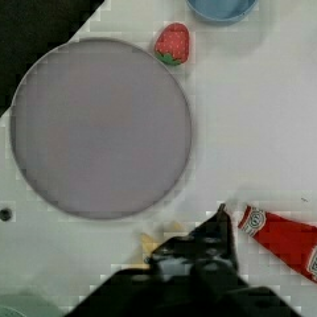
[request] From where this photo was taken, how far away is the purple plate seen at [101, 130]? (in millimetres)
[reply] approximately 598 mm
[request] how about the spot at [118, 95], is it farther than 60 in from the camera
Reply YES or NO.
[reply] NO
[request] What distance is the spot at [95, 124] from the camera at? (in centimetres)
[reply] approximately 59.8 cm
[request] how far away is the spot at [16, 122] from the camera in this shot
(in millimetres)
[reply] approximately 590 mm
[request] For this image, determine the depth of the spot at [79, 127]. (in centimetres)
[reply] approximately 59.9 cm
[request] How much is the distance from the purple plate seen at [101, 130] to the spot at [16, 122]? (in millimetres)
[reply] approximately 113 mm
